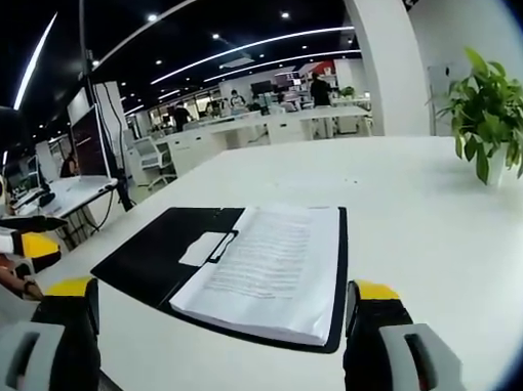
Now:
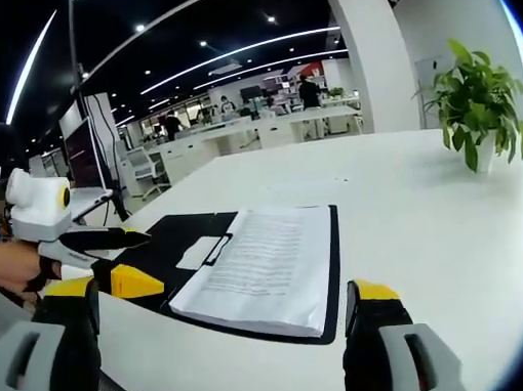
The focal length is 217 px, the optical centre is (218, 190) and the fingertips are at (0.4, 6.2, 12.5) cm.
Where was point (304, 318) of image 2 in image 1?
[309, 326]
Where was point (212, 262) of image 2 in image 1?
[216, 260]
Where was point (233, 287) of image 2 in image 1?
[237, 287]
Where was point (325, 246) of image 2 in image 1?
[333, 249]
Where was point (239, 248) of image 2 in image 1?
[245, 246]
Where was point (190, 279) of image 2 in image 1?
[192, 277]
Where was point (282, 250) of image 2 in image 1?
[290, 251]
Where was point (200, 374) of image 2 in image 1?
[199, 376]
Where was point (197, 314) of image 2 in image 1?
[198, 314]
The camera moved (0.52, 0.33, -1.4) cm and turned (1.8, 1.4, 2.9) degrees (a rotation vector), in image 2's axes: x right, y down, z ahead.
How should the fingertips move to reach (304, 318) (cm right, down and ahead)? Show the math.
Same point in image 1: (309, 326)
Lens distortion: too large to triangulate
Estimated depth ≈ 19.9 cm
Right of the camera ≈ 9.7 cm
Down from the camera ≈ 14.4 cm
Offset = (right, down, depth) - fingertips = (9.7, 14.4, 19.9) - (0.4, 6.2, 12.5) = (9.3, 8.2, 7.4) cm
Between the fingers? no
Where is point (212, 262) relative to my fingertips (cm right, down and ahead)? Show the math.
Same point in image 1: (216, 260)
Lens distortion: small
Without the rotation = (216, 260) rotated by (-1.8, -1.4, -2.9) degrees = (214, 268)
Disparity in y = 268 - 262 = 6 px, too small to triangulate
Estimated depth ≈ 36.3 cm
Right of the camera ≈ -1.0 cm
Down from the camera ≈ 12.6 cm
Offset = (right, down, depth) - fingertips = (-1.0, 12.6, 36.3) - (0.4, 6.2, 12.5) = (-1.4, 6.4, 23.8) cm
Between the fingers? no
